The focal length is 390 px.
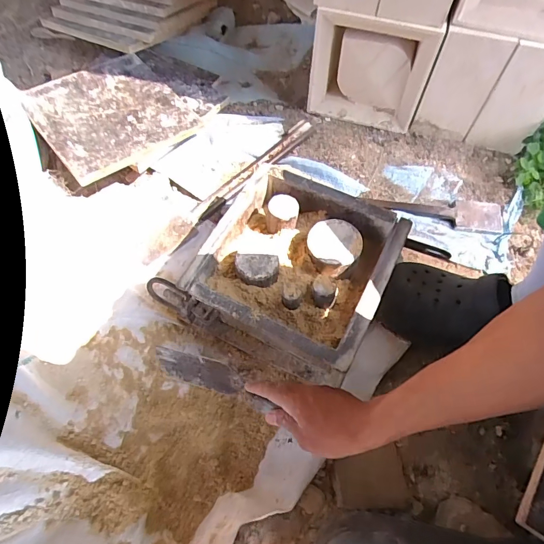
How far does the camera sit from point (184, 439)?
508mm

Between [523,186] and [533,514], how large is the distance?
1.683ft

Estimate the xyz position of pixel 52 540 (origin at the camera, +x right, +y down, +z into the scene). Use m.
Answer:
(-0.256, 0.314, 0.461)

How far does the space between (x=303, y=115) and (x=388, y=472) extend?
634 mm

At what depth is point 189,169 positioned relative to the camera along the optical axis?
72.2 cm

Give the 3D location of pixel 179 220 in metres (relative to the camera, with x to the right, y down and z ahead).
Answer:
(-0.155, -0.086, 0.662)

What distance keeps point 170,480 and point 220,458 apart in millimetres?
65

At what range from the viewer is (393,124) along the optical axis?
29.79 inches

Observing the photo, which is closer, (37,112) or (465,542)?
(465,542)

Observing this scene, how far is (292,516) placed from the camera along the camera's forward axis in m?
0.467

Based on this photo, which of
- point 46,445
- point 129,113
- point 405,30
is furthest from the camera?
point 129,113

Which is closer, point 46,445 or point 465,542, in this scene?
point 465,542

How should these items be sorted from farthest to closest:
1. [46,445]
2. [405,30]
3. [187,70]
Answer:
[187,70]
[405,30]
[46,445]

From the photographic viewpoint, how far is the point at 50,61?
0.824m

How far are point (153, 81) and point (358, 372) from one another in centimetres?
63.0

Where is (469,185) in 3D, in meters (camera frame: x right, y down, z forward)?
(0.358, -0.157, 0.717)

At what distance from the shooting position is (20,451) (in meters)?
0.491

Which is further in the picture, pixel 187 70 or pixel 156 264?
pixel 187 70

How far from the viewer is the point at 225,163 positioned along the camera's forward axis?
2.396 ft

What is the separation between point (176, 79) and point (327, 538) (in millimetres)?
771

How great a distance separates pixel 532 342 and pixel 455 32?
0.518 metres

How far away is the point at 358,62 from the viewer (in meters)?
0.676

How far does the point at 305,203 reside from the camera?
0.591m
